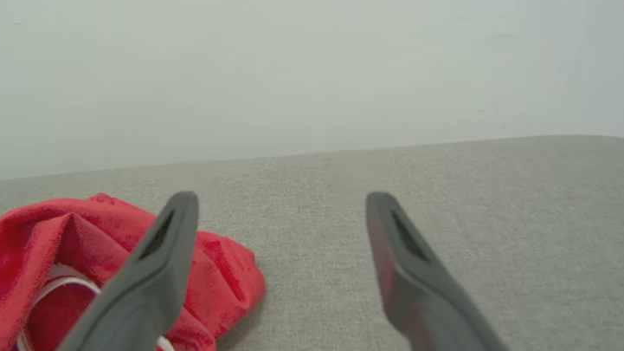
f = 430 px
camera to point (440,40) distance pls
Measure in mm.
The distance between the lens and point (440,40) is 571 mm.

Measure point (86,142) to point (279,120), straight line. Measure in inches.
The distance from point (86,142) to point (279,120) is 12.0 in.

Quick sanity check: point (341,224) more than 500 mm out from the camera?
No

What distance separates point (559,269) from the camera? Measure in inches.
The camera is separated from point (559,269) by 10.9 in.

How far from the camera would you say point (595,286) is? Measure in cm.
In camera coordinates, point (595,286) has a depth of 26.5 cm.

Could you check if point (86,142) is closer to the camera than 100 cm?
Yes

